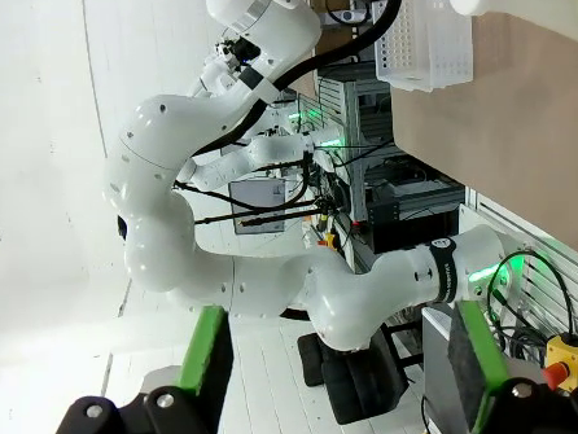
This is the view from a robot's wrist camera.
### Tell me how far into the scene point (x=64, y=281) sits, measured from the camera. (in cm)
451 cm.

### For the log: distance between point (x=320, y=166) and point (x=128, y=347) in cm?
252 cm.

### Out of point (x=23, y=368) and point (x=320, y=166), which one is the farther away?
Point (x=23, y=368).

### What is the depth value of point (x=27, y=228) in cm?
429 cm.

### How much distance separates the camera from point (x=465, y=297) in cm?
83 cm.

### Any idea how far point (x=23, y=368) is from point (x=79, y=112) in cm?
241 cm.

